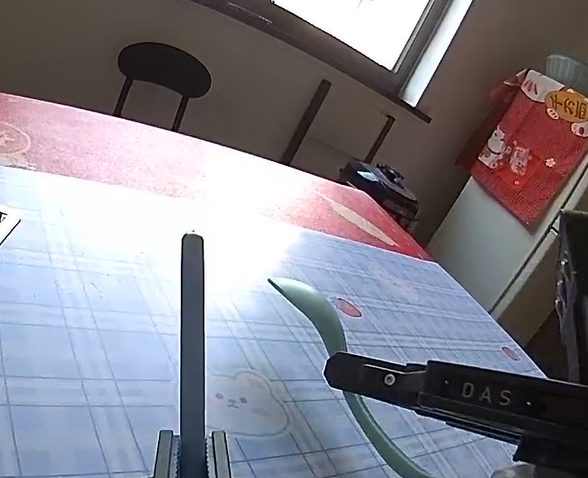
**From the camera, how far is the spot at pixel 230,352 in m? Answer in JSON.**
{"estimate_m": 0.27}

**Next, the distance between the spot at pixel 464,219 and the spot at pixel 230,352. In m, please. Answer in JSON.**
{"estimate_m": 1.84}

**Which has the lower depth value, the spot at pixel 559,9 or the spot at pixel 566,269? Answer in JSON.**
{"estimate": "spot at pixel 566,269"}

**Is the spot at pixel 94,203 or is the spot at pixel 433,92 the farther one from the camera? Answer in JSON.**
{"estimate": "spot at pixel 433,92"}

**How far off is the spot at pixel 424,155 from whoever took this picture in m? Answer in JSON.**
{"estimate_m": 1.98}

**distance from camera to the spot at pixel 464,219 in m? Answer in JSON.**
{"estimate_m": 1.96}

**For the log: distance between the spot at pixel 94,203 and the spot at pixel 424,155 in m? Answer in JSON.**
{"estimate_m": 1.80}

